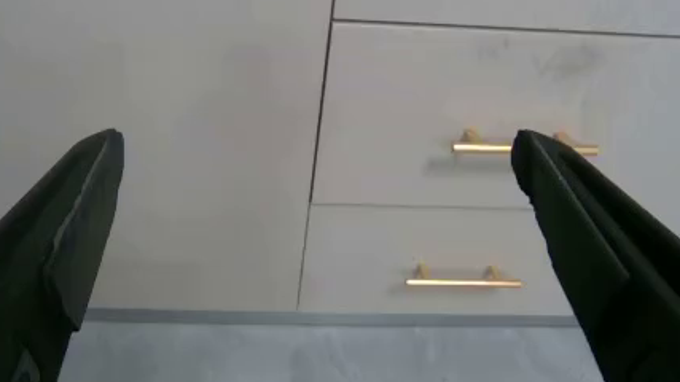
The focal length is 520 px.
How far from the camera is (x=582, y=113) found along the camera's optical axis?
58.1 centimetres

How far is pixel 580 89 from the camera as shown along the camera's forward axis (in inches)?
22.02

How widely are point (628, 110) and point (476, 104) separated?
164 millimetres

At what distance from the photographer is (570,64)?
0.54m

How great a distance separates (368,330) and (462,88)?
1.353 ft

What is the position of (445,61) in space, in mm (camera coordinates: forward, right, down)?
(518, 102, -128)

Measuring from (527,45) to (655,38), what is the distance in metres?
0.12

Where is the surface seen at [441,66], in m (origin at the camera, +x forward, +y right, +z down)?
(0.522, 0.099, -0.124)

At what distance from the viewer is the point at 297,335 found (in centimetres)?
77.8

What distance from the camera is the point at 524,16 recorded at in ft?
1.62

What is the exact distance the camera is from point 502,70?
20.95 inches

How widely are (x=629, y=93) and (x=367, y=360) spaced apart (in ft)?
1.56

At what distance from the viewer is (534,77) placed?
0.54 metres

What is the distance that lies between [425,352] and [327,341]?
5.71 inches

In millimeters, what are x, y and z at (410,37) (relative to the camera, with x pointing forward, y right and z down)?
(496, 65, -146)

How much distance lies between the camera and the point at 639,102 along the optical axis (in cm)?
57.9

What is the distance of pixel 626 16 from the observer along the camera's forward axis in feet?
1.66

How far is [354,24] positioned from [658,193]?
45.7 centimetres
